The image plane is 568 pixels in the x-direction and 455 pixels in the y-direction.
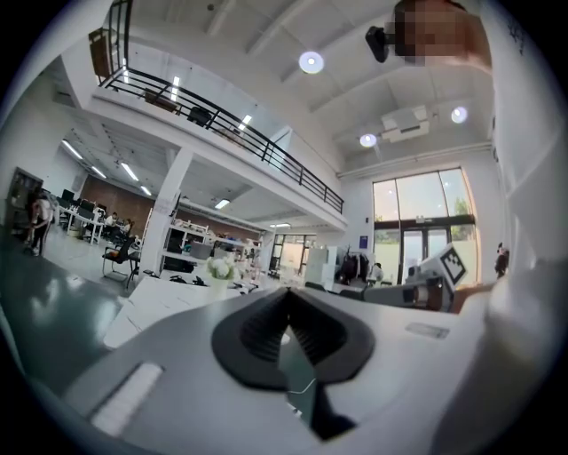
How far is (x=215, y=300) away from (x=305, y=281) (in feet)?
17.43

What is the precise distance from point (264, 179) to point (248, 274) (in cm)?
213.8

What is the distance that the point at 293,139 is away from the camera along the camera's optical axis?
12.762ft

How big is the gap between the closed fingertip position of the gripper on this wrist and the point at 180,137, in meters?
2.72

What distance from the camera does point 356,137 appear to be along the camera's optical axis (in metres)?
4.48

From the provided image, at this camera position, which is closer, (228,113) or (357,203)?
(228,113)

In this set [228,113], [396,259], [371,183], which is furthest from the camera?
[371,183]

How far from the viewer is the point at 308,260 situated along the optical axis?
17.986 feet

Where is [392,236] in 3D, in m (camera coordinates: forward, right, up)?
(3.915, 3.693, -0.470)

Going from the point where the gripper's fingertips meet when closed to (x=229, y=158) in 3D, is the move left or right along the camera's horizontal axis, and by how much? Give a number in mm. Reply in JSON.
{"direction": "left", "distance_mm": 1043}

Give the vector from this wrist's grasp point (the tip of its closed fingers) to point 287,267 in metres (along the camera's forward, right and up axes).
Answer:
(6.623, 0.101, -2.260)

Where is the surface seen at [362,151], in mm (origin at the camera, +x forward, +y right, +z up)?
(5063, 3395, 3184)

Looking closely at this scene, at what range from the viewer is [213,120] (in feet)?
6.88

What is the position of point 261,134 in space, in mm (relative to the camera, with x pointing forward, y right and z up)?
(2871, -592, 2142)

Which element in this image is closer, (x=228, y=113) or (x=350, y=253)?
(x=228, y=113)

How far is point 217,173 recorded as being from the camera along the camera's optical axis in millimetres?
2923

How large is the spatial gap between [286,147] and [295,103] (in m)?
1.93

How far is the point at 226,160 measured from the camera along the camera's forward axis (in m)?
2.18

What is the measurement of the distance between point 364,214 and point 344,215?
79.0 centimetres

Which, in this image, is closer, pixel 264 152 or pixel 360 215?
pixel 264 152

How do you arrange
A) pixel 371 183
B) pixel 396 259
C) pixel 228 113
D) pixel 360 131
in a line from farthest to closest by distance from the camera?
1. pixel 371 183
2. pixel 360 131
3. pixel 396 259
4. pixel 228 113

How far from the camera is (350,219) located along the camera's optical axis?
5035 millimetres

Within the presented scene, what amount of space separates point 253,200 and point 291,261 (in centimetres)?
383.7

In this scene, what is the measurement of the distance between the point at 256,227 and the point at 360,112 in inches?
201.71

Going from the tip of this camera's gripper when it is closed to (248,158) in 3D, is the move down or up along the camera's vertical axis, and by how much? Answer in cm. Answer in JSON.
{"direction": "up", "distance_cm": 129.6}

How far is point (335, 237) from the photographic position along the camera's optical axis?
17.244 ft

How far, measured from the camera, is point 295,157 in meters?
3.93
